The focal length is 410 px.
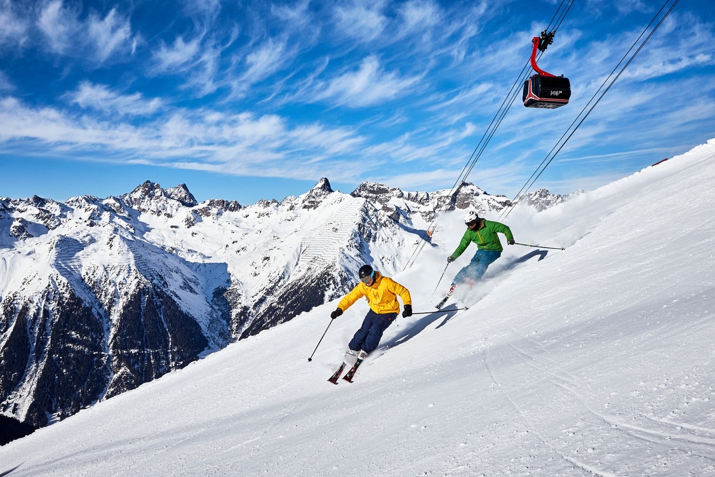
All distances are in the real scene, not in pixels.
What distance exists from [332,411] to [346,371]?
121 inches

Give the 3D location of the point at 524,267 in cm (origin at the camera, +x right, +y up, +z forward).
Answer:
(600, -104, 1479)

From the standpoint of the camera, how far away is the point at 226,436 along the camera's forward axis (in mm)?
8044

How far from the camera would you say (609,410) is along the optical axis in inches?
169

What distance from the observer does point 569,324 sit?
781 centimetres

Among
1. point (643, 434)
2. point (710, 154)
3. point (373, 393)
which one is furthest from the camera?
point (710, 154)

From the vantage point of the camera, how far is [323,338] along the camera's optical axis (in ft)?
48.6

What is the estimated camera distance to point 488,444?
14.5 feet

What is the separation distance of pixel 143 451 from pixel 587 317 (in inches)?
371

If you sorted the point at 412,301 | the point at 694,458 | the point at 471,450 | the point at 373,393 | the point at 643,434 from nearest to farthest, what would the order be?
the point at 694,458 < the point at 643,434 < the point at 471,450 < the point at 373,393 < the point at 412,301

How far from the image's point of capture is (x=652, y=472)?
124 inches

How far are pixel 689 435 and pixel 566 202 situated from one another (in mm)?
21343

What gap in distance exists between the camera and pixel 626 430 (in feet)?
12.6

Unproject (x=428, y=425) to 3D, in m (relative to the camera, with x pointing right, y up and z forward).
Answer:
(0.94, -2.48, 5.46)

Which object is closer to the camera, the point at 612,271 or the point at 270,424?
the point at 270,424

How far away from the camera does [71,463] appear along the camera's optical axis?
955 centimetres

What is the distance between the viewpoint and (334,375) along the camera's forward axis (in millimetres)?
10175

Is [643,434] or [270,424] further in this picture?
[270,424]

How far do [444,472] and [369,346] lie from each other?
20.9 ft

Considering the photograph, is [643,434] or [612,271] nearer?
[643,434]

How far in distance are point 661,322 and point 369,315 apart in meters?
6.58

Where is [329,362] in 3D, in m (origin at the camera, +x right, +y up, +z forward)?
(-0.82, -3.60, 11.81)

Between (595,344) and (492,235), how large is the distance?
7.72 metres
